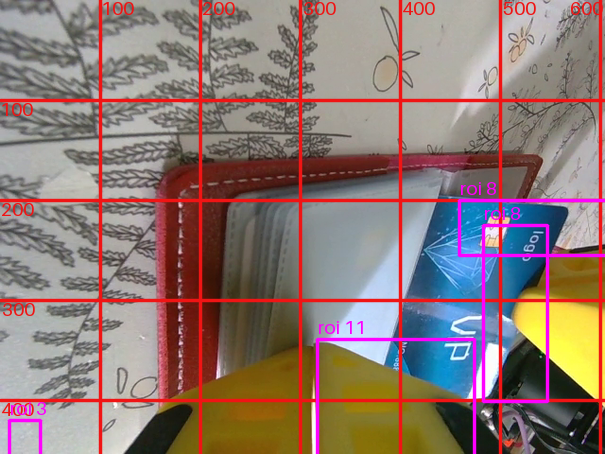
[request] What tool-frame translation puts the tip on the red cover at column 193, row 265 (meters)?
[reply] left 0.023, up 0.036 and back 0.011
